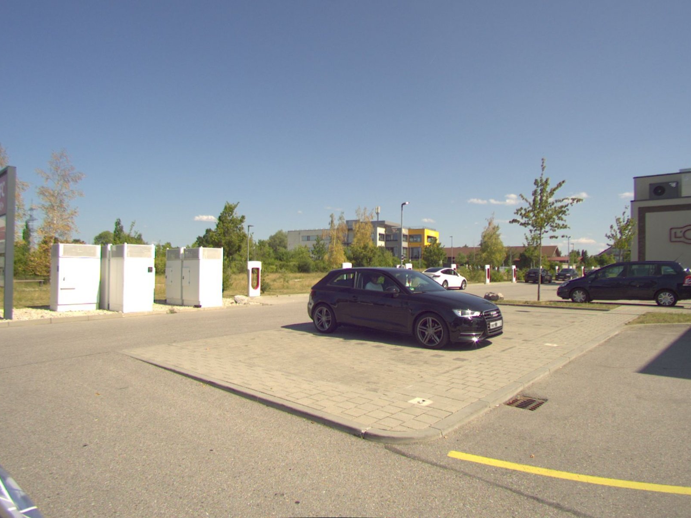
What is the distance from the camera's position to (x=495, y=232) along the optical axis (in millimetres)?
67302

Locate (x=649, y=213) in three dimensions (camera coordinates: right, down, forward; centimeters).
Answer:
(2500, -361, 3610)

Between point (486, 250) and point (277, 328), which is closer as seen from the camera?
point (277, 328)

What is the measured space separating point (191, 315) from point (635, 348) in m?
12.4

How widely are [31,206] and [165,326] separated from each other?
24804 millimetres

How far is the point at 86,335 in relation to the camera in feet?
30.3

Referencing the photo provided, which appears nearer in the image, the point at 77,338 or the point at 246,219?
the point at 77,338

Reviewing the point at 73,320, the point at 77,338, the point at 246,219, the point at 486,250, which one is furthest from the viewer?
the point at 486,250

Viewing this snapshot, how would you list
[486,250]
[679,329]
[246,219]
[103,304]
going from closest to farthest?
1. [679,329]
2. [103,304]
3. [246,219]
4. [486,250]

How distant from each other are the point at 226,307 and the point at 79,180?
811 inches

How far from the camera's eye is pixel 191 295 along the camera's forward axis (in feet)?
54.3

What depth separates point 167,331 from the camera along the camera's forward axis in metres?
9.84

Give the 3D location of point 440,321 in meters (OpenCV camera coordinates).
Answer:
(1.65, 1.06, 7.61)

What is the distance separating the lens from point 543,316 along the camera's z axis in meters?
12.7

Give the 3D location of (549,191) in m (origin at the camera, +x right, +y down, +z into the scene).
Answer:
(7.78, -2.50, 16.70)

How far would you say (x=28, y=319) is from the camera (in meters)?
12.4

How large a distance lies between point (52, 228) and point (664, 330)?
1325 inches

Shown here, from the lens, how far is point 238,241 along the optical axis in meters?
30.0

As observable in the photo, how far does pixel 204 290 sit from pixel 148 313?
7.59 ft

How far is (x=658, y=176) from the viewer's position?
38.6 m

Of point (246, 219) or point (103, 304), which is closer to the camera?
point (103, 304)

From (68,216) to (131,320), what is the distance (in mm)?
20820

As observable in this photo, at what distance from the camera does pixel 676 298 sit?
15.3m
